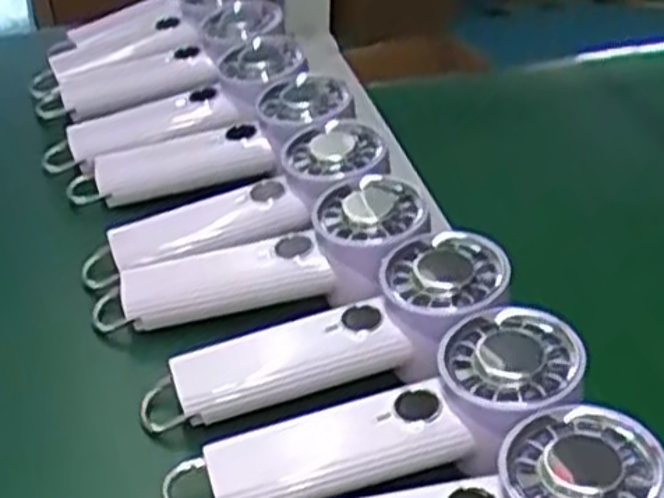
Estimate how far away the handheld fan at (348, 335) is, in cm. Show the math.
Edges: (148, 434), (506, 254)
Actual span ~ 20.6 cm
Apparent span = sqrt((506 - 148)**2 + (434 - 254)**2) = 401 px
Focal length ~ 970 px
Depth = focal length * actual span / apparent span = 970 * 20.6 / 401 = 49.8 cm
